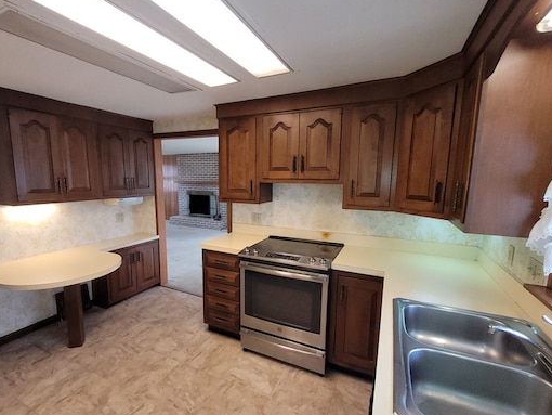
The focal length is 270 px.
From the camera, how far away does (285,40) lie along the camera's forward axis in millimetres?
1452

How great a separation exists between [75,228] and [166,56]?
248 cm

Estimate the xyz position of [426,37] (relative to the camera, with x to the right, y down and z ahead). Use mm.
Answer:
(751, -858, 1477)

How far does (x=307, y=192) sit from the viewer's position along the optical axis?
2852mm

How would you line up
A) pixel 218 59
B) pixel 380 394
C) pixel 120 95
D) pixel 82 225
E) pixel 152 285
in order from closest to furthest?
pixel 380 394, pixel 218 59, pixel 120 95, pixel 82 225, pixel 152 285

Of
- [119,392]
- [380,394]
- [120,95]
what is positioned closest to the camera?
[380,394]

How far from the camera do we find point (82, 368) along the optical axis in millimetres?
2150

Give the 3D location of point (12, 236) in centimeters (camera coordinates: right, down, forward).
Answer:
(-258, 29, 243)

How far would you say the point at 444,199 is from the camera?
1757 mm

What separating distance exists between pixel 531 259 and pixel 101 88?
121 inches

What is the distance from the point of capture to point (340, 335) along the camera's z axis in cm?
222

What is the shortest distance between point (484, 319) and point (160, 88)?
8.41 ft

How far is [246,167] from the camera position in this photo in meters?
2.66

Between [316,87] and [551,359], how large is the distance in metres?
2.05

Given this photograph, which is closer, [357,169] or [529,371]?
[529,371]

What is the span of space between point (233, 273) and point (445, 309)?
1663 millimetres

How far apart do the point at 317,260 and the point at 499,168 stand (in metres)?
1.27

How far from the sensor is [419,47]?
1592 mm

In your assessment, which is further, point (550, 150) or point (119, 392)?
point (119, 392)

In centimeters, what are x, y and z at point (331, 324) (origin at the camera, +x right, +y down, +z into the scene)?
(43, 95, 223)

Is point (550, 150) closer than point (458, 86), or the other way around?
point (550, 150)

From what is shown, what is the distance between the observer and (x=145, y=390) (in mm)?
1973

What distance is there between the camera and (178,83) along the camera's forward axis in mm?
2032
